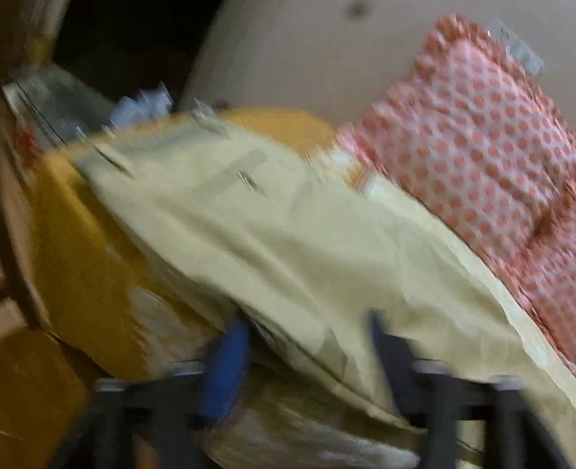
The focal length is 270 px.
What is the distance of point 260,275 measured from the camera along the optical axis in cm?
13.4

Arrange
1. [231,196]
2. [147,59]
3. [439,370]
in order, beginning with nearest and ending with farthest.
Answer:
1. [439,370]
2. [231,196]
3. [147,59]

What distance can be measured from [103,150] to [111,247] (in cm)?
6.8

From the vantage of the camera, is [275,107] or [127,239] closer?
[127,239]

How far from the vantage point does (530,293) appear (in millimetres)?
433

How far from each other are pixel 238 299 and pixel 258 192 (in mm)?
105

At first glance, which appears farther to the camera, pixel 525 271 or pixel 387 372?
pixel 525 271

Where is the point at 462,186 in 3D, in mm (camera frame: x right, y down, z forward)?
(335, -98, 442)

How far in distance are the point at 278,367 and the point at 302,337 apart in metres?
0.022

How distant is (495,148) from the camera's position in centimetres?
40.6

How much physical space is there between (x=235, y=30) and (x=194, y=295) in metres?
0.776

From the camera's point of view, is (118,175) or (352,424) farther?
(118,175)

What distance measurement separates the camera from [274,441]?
0.133 m

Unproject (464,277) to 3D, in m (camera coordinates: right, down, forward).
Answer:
(0.200, 0.047, 0.259)

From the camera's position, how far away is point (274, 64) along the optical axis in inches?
24.01

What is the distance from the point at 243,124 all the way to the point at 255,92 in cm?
38.2

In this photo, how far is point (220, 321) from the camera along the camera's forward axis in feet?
0.399

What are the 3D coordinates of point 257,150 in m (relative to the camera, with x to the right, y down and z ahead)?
(-0.029, -0.079, 0.244)

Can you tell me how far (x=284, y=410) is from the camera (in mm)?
122

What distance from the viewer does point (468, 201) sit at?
0.443m

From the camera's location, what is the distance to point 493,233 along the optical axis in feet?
1.439

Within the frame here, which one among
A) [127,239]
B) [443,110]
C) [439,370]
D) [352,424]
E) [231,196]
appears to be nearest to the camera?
[439,370]

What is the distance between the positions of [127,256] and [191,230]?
4.4 cm
